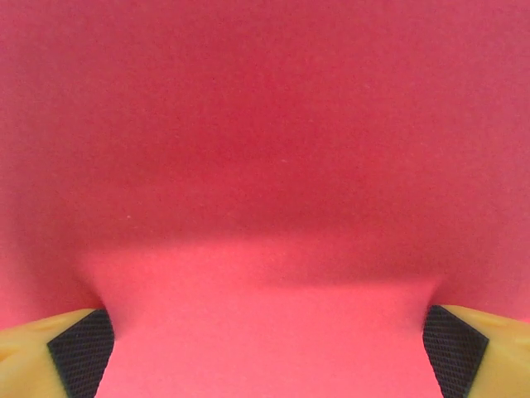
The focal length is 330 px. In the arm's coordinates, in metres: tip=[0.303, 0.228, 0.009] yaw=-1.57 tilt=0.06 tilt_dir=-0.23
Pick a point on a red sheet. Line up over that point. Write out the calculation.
Red sheet: pixel (260, 178)
Where the gripper would land: (266, 322)
Offset right in the picture ≈ -0.001 m
Offset up in the picture ≈ 0.044 m
Picture right, in the arm's axes = (cos(yaw), sin(yaw)) = (cos(-1.57), sin(-1.57)) = (0.001, -1.000)
Picture up, in the arm's axes = (-sin(yaw), cos(yaw)) = (1.000, 0.001)
Move = offset right × picture right + offset up × picture up = -0.001 × (0.001, -1.000) + 0.044 × (1.000, 0.001) = (0.044, 0.001) m
New position = tip + move = (0.303, 0.228) + (0.044, 0.001) = (0.347, 0.229) m
Length of the move = √(0.044² + 0.001²) = 0.044 m
Lined up before moving (within 0.02 m)? 0.044 ≥ 0.02, so no
